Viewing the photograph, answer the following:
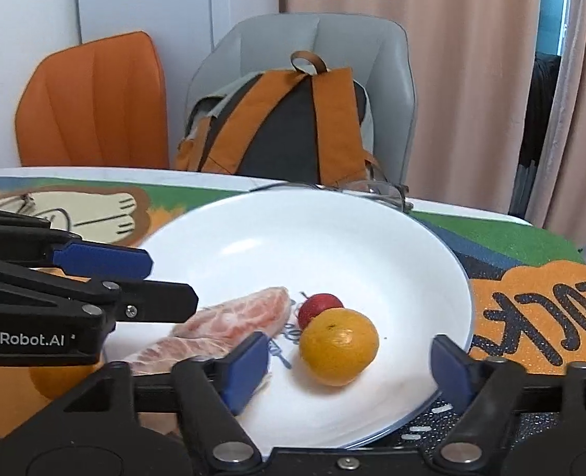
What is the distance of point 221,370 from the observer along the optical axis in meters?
0.101

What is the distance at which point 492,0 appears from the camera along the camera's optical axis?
0.989 metres

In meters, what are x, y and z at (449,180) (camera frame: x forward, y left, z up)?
(1.395, -0.597, 0.224)

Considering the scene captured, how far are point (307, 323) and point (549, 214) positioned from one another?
1.528 meters

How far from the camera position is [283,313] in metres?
0.218

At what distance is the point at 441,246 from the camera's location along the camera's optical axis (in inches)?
8.85

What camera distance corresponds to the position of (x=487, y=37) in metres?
1.066

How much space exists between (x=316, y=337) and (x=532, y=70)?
146.3 cm

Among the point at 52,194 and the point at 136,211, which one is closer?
the point at 136,211

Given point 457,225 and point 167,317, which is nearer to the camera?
point 167,317

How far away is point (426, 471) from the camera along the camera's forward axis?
50 millimetres

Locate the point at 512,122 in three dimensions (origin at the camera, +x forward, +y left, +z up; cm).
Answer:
(118.2, -76.8, 42.4)

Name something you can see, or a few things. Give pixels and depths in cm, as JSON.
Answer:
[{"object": "white round plate", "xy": [379, 236], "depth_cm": 25.6}, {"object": "round orange mandarin", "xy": [339, 347], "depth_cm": 17.0}]

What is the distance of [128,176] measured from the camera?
435 millimetres

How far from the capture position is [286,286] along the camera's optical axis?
25.3 cm

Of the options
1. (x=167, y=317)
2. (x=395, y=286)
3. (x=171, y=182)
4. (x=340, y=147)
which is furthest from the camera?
(x=340, y=147)

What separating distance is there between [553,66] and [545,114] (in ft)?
0.643

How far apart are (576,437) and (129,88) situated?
108.3cm
